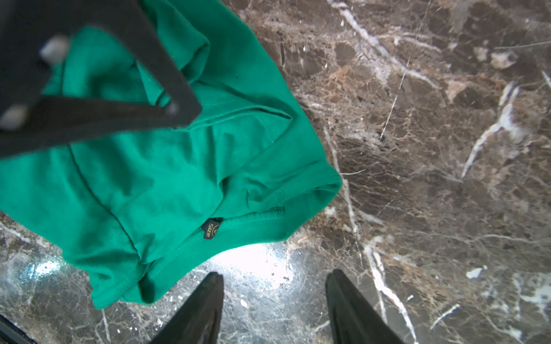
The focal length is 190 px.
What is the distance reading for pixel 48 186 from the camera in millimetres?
149

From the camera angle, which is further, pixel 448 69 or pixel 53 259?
pixel 53 259

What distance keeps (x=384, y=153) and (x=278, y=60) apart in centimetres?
11.0

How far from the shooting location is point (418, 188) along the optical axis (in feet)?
0.48

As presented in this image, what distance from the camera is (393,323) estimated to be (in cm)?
15.2

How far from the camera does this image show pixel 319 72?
0.15 m

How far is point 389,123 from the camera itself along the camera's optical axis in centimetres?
14.9

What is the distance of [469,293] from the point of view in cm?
14.5

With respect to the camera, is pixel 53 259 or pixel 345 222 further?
pixel 53 259

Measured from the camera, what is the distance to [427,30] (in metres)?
0.14

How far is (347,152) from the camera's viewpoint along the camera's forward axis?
15.3cm

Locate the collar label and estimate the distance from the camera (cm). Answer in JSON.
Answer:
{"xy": [211, 228], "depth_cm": 15.9}

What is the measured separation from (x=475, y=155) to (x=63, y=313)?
15.18 inches

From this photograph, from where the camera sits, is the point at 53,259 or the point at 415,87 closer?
the point at 415,87

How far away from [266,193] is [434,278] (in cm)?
14.2

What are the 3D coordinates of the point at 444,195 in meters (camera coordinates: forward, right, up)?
(0.146, 0.129, -0.018)

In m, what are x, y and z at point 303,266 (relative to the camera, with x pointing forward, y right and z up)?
(0.159, 0.024, -0.074)

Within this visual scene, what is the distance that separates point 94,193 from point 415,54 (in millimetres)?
270
